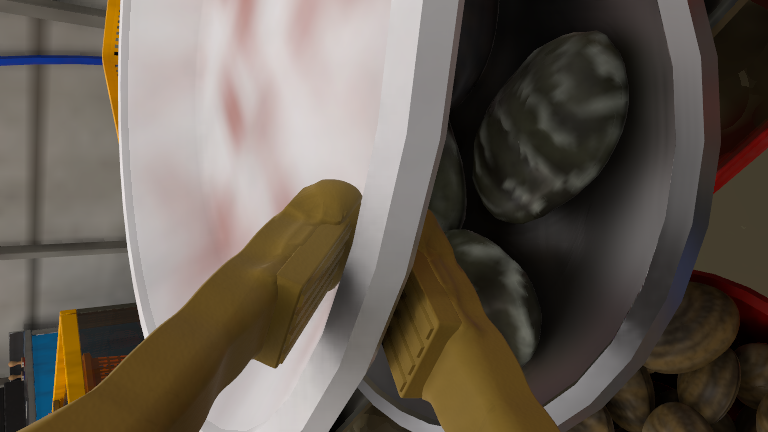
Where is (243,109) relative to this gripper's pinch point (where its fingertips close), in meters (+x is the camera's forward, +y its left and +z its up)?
(0.118, 0.062, 0.057)

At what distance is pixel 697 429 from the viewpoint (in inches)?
18.04

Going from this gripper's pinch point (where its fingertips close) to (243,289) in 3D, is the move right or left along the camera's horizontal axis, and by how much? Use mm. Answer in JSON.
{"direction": "left", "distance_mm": 18}

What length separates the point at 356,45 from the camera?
170mm

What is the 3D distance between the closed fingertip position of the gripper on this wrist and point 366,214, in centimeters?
3.6

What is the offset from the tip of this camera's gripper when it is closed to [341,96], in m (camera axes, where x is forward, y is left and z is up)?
(0.043, 0.008, 0.046)

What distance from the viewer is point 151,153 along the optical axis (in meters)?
0.32

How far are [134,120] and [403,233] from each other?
278mm

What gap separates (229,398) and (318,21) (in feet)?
0.47

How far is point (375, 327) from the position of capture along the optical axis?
10.5cm

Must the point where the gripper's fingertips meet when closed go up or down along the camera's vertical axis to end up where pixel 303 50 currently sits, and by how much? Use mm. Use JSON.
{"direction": "up", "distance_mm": 69}

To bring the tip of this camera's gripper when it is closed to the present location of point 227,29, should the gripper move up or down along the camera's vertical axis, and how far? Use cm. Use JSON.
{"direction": "up", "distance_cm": 10.1}

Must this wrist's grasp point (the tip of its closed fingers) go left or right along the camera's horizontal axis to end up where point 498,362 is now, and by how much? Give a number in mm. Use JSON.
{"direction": "right", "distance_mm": 27}

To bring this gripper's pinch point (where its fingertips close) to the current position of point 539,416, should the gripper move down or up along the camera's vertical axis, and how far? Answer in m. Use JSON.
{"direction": "down", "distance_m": 0.028}

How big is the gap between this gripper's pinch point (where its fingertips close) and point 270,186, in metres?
0.10

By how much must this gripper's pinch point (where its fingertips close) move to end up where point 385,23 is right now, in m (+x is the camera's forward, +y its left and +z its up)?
(0.021, -0.006, 0.063)

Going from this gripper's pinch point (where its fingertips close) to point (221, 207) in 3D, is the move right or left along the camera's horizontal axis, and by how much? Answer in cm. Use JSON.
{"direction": "left", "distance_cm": 8.2}

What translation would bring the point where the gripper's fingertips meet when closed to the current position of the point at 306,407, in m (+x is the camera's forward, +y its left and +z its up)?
(-0.013, 0.012, -0.039)

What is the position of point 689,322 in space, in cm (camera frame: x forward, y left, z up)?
(46.3, -27.0, -9.4)

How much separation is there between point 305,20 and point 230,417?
14.8 cm
